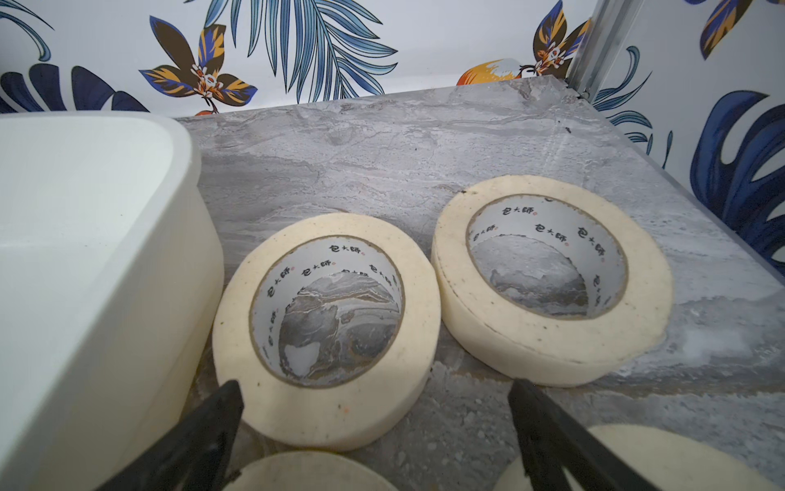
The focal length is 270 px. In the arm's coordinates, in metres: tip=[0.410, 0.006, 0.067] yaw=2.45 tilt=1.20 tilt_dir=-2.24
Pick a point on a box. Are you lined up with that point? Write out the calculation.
Box: at (86, 235)
Spot straight below the gripper: (384, 410)
Offset right in the picture ≈ -0.257 m
Offset up in the picture ≈ 0.132 m
Picture right, in the arm's axes = (cos(yaw), sin(yaw)) = (cos(2.45), sin(2.45)) = (-0.770, 0.638)
Picture up, in the arm's axes = (-sin(yaw), cos(yaw)) = (-0.638, -0.770)
Move = offset right × picture right + offset up × picture up = -0.257 × (-0.770, 0.638) + 0.132 × (-0.638, -0.770) = (0.114, -0.266) m
New position = tip + move = (0.410, 0.006) + (0.114, -0.266) = (0.524, -0.260) m
Length of the move = √(0.114² + (-0.266)²) = 0.289 m
Lined up (within 0.02 m)? 0.289 ≥ 0.02, so no
